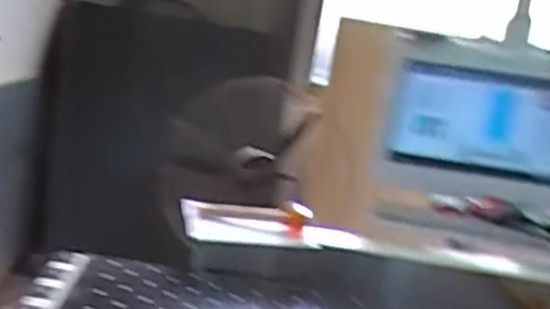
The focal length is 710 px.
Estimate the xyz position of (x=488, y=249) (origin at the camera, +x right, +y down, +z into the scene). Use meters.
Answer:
(0.529, 0.241, 1.828)

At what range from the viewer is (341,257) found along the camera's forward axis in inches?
69.79

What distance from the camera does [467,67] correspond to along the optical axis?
6.001 feet

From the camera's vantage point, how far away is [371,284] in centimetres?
181.4

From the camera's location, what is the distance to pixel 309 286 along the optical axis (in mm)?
1782

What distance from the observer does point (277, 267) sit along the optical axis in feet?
5.65

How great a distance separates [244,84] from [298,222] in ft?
2.54

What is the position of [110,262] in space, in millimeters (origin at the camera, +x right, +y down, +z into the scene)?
(-396, 261, 1676)

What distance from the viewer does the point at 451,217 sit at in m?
1.90

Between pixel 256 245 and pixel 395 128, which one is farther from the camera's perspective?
pixel 395 128

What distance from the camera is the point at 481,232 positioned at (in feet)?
6.16

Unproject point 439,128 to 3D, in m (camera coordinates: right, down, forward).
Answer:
(0.419, -0.063, 1.903)

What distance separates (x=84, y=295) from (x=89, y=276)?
10.6cm

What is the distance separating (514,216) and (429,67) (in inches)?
17.18

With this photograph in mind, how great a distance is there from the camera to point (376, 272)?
5.902ft

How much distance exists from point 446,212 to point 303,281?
0.43m

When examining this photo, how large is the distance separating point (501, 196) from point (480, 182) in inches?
2.62

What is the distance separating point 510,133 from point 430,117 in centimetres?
20.4

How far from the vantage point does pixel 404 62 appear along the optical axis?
1.84m
